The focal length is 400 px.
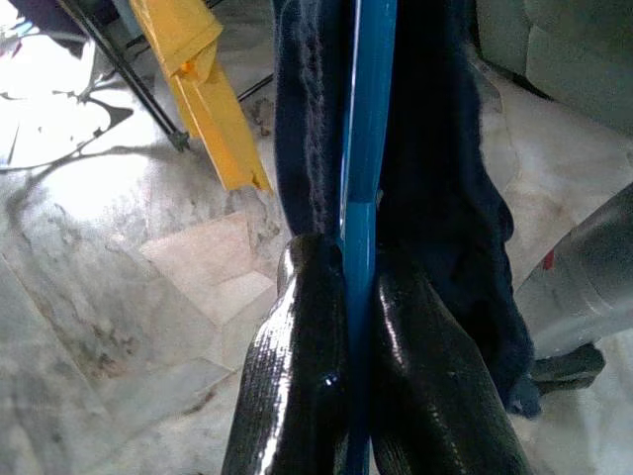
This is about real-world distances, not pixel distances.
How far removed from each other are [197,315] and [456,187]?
965 mm

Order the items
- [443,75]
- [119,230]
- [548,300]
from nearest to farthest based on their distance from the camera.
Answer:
1. [443,75]
2. [548,300]
3. [119,230]

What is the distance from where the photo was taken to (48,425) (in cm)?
93.1

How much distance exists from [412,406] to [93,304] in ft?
3.965

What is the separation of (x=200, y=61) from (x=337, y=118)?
2.431ft

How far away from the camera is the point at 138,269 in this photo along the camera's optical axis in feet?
3.618

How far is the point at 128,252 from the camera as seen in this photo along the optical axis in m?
1.145

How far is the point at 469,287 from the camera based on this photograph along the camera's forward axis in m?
0.117

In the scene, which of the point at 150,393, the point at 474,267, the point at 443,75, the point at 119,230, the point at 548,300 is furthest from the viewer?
the point at 119,230

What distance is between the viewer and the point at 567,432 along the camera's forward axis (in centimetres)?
72.8

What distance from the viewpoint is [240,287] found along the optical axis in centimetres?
99.6

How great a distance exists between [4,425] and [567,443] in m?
1.221

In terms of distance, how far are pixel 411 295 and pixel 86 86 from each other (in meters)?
1.621

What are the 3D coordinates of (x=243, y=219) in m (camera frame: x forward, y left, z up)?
(1.106, 0.211, 0.044)

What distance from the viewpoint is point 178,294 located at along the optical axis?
1.030m

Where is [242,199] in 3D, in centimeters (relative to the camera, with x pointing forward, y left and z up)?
(114.7, 22.2, 10.2)

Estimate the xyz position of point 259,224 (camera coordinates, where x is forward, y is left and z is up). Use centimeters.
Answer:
(108.4, 16.5, 3.0)

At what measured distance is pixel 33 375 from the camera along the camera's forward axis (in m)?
1.008

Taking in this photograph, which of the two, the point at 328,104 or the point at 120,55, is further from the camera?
the point at 120,55

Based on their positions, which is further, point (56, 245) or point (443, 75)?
point (56, 245)

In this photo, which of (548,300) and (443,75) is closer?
(443,75)

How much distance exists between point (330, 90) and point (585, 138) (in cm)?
115.7

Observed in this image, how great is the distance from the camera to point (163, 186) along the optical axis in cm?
125.3
